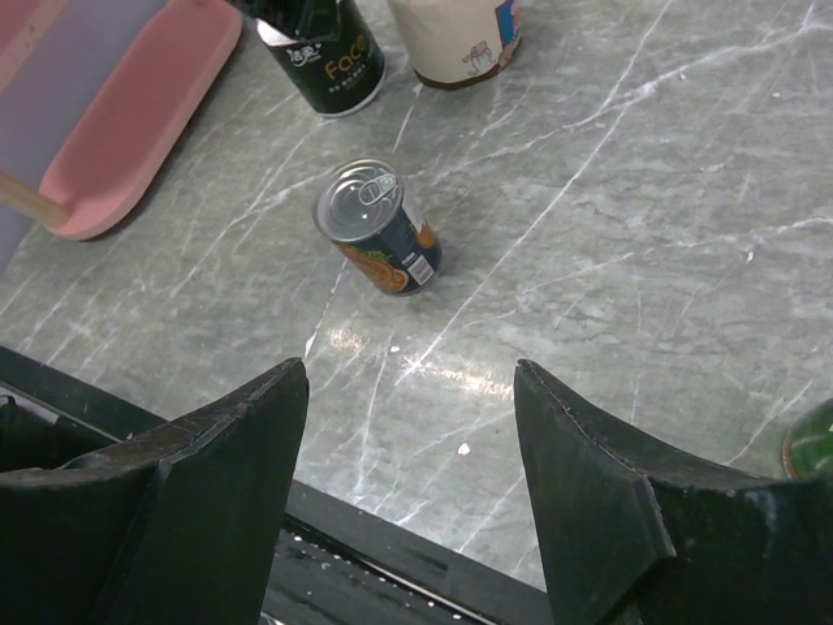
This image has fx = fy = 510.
**Question:** If you read the photo like a line of English text, does the green bottle at <808, 443> come before or after the middle?
(A) before
(B) after
**Answer:** B

**Question:** If the photo were rotated 180 degrees, would the cream-wrapped roll be to the right or left of the green bottle at <808, 443>?
(A) right
(B) left
**Answer:** A

**Question:** Reading the picture as a north-up map, is the cream-wrapped roll further south than the green bottle at <808, 443>?
(A) yes
(B) no
**Answer:** B

**Question:** Does the cream-wrapped roll miss out on being the less distant of it and the green bottle at <808, 443> from the lens?
(A) no
(B) yes
**Answer:** B

**Question:** Suppose the image is mirrored top-to-bottom; is the green bottle at <808, 443> then positioned lower in it than the cream-wrapped roll?
(A) yes
(B) no
**Answer:** B

**Question:** Considering only the green bottle at <808, 443> and the cream-wrapped roll, is the green bottle at <808, 443> in the foreground or the background?
(A) the background
(B) the foreground
**Answer:** B

